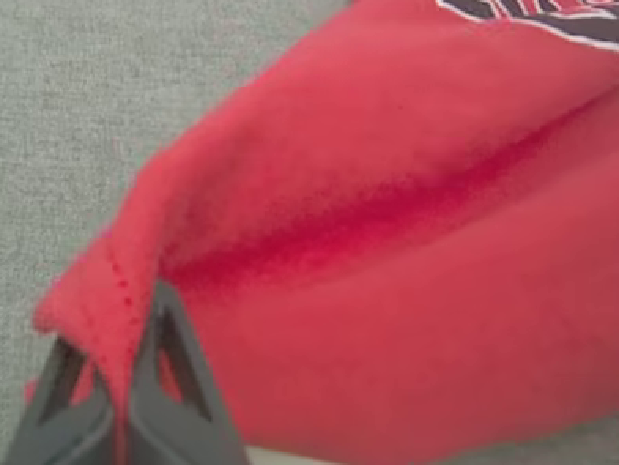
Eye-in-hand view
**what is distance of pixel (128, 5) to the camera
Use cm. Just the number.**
26.1

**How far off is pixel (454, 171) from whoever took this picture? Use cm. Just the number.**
19.9

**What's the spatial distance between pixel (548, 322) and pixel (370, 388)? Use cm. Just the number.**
4.8

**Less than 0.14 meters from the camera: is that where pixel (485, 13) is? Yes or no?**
no

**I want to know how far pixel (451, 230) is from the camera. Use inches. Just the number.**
7.5

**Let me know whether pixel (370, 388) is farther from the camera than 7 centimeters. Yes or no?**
yes

